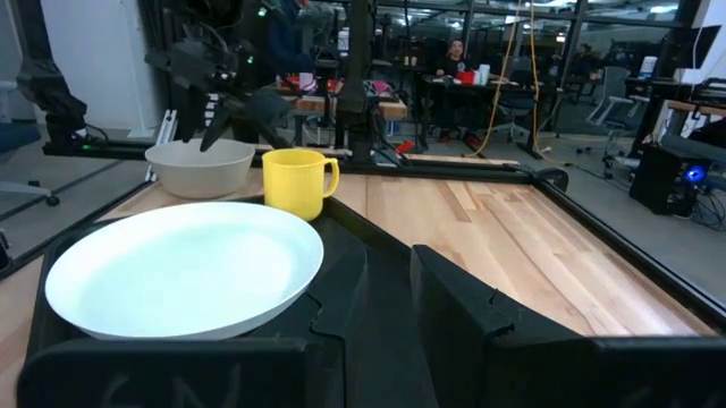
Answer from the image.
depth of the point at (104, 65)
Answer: 3.616 m.
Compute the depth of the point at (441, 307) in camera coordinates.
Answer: 0.078 m.
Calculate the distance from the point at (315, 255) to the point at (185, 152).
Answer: 0.399 m.
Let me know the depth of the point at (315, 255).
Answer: 0.405 m.
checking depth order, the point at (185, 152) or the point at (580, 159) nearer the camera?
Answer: The point at (185, 152).
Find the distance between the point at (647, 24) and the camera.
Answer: 4.140 m.
